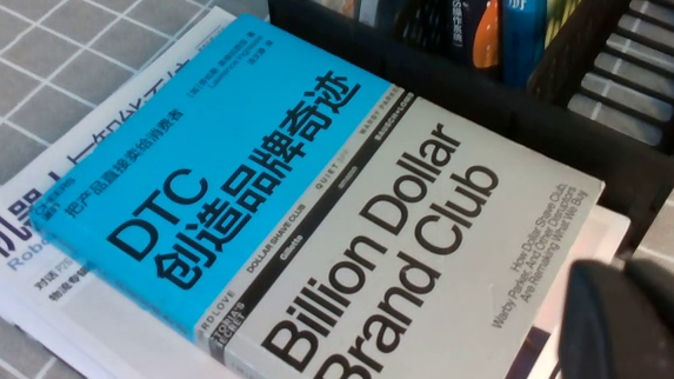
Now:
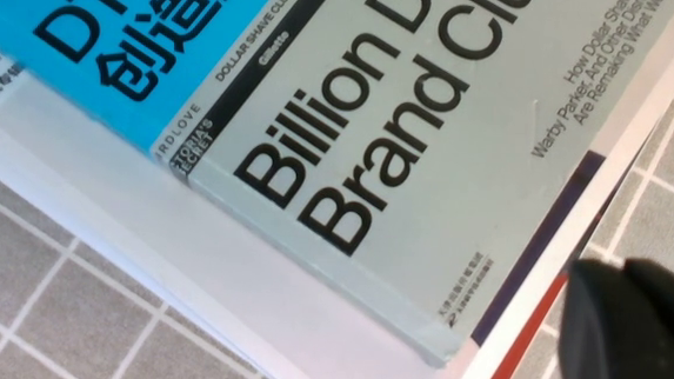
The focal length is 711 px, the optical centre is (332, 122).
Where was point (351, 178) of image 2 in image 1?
[354, 346]
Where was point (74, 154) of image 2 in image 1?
[128, 337]
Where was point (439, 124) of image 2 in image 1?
[420, 303]
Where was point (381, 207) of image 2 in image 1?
[379, 369]
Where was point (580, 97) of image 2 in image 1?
[524, 281]
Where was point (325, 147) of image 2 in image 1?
[332, 322]
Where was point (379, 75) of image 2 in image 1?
[372, 267]
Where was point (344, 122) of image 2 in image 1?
[346, 303]
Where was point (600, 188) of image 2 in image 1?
[549, 359]
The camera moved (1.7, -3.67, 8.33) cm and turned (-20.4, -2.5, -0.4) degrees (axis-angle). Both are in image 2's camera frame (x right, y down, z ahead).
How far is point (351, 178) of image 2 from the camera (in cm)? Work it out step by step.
Match in image 1: (354, 346)
Lens distortion: small
With the camera's turn undone = (354, 346) rotated by (20.4, 2.5, 0.4) degrees = (383, 86)
Parallax in y = 86 − 178 = -92 px
Pixels from centre = 86 − 122 = -36 px
Depth = (focal length × move down − pixels from centre × move ahead) / parallax = (711 × (-3.67) − (-36) × 8.33) / (-92) = (-2609.37 − (-299.88)) / (-92) = -2309.49 / (-92) = 25.1 cm
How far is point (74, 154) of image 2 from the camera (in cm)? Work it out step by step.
Match in image 1: (128, 337)
Lens distortion: small
With the camera's turn undone = (128, 337) rotated by (20.4, 2.5, 0.4) degrees = (168, 75)
Parallax in x = 168 − 74 = 94 px
Pixels from centre = 168 − 332 = -164 px
Depth = (focal length × move right − pixels from centre × move ahead) / parallax = (711 × 1.7 − (-164) × 8.33) / 94 = (1208.7 − (-1366.12)) / 94 = 2574.82 / 94 = 27.4 cm
